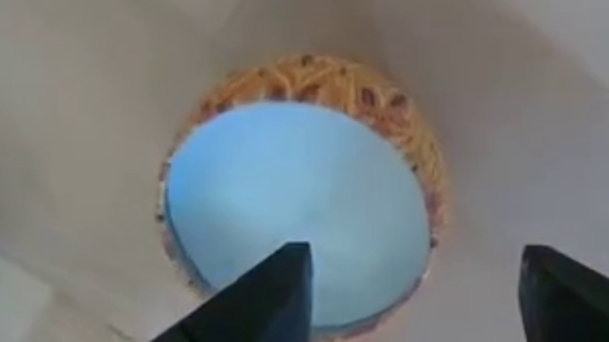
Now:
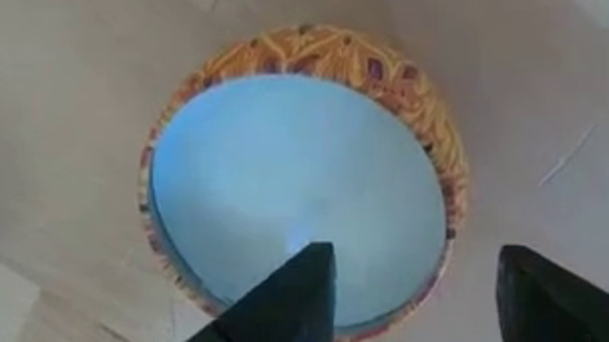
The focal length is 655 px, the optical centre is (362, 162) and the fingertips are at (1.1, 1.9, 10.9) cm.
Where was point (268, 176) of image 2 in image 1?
[272, 190]
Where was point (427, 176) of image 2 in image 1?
[412, 192]
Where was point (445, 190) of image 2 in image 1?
[428, 204]
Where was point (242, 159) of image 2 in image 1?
[249, 175]
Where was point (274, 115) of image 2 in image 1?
[278, 137]
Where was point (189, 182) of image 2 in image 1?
[203, 194]
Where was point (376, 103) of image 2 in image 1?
[369, 129]
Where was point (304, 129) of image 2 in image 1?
[304, 150]
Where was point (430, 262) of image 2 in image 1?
[415, 267]
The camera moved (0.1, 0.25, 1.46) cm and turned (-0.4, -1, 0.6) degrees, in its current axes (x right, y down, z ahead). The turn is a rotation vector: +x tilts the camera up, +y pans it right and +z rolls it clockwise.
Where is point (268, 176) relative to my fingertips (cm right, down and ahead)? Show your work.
Same point in image 1: (272, 190)
Lens distortion: small
Without the rotation = (272, 190) rotated by (0.4, 1, -0.6) degrees = (284, 186)
Parallax in x = 284 - 268 = 16 px
Pixels from centre = 284 - 362 = -78 px
Depth = (focal length × move right - pixels from centre × move ahead) / parallax = (655 × 0.1 - (-78) × 1.46) / 16 = (65.5 - (-113.88)) / 16 = 179.38 / 16 = 11.2 cm
Right of the camera = (x - centre x) × depth / focal length = (268 - 362) × 11.2 / 655 = -1.6 cm
Down from the camera = (y - centre y) × depth / focal length = (176 - 162) × 11.2 / 655 = 0.2 cm
From the fingertips = (right, down, depth) - fingertips = (-1.6, 0.2, 11.2) - (1.1, 1.9, 10.9) = (-2.7, -1.7, 0.3) cm
Would closing now pinch that exact spot? maybe
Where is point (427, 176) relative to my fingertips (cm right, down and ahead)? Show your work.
Same point in image 1: (412, 192)
Lens distortion: small
Without the rotation = (412, 192) rotated by (0.4, 1, -0.6) degrees = (424, 187)
Parallax in y = 187 - 176 = 11 px
Pixels from centre = 187 - 162 = 25 px
Depth = (focal length × move down - pixels from centre × move ahead) / parallax = (655 × 0.25 - 25 × 1.46) / 11 = (163.75 - 36.5) / 11 = 127.25 / 11 = 11.6 cm
Right of the camera = (x - centre x) × depth / focal length = (427 - 362) × 11.6 / 655 = 1.2 cm
Down from the camera = (y - centre y) × depth / focal length = (176 - 162) × 11.6 / 655 = 0.2 cm
From the fingertips = (right, down, depth) - fingertips = (1.2, 0.2, 11.6) - (1.1, 1.9, 10.9) = (0.1, -1.7, 0.7) cm
Would closing now pinch that exact spot? maybe
